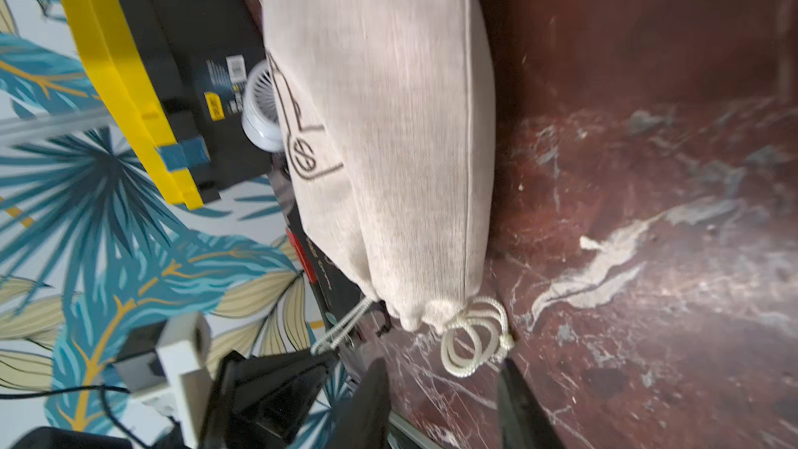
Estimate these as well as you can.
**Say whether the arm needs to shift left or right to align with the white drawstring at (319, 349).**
left

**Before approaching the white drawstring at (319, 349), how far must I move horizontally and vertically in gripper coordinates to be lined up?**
left: 4 inches / down: 7 inches

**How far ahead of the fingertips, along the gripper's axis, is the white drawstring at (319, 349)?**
6 inches

